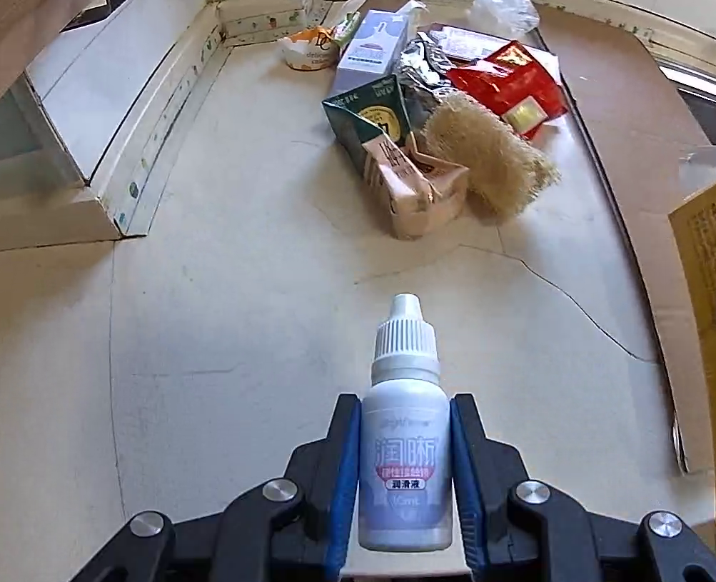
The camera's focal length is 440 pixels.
Is the spot at 175,247 located more distant from the camera compared to the small white dropper bottle at pixel 405,443? yes
What's the distance to the counter at pixel 43,385 from the camera position? A rough figure will do. 21 cm
checking depth order, the spot at 195,249 or the spot at 272,458 nearer the camera? the spot at 272,458
